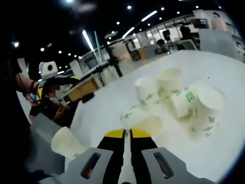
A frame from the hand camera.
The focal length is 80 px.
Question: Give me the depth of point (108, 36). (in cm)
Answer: I'd estimate 456.2 centimetres.

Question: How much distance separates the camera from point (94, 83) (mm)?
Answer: About 1844 millimetres from the camera.

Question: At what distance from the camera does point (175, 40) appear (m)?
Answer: Its depth is about 3.829 metres.

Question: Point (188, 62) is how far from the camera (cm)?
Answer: That's 36.6 centimetres.

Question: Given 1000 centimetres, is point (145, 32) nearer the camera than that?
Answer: Yes

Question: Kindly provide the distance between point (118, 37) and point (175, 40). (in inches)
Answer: About 158.8 inches.

